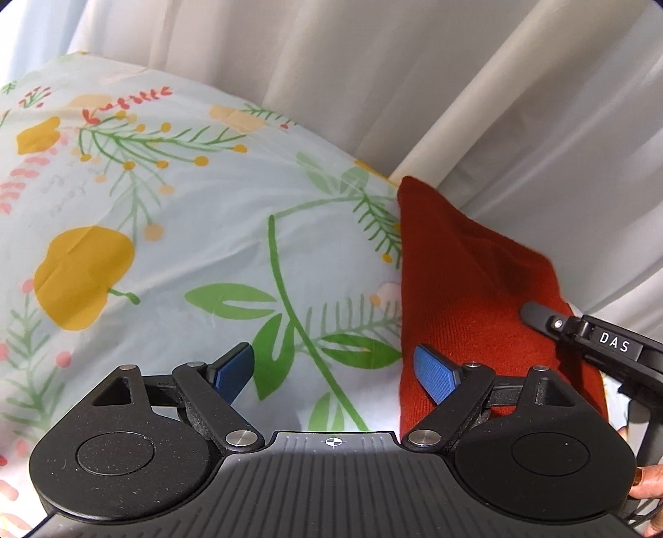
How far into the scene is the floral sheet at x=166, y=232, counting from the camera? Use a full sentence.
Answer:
Along the camera's viewing axis, the floral sheet at x=166, y=232 is 0.188 meters out.
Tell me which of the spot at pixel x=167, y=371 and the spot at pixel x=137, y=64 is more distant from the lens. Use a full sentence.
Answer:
Out of the spot at pixel x=167, y=371 and the spot at pixel x=137, y=64, the one further from the camera is the spot at pixel x=137, y=64.
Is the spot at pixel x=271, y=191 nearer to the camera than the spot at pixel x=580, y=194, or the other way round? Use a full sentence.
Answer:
Of the spot at pixel x=580, y=194 and the spot at pixel x=271, y=191, the lower depth value goes to the spot at pixel x=271, y=191.
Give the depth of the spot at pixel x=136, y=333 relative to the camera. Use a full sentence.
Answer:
In camera coordinates, the spot at pixel x=136, y=333 has a depth of 0.144 meters.
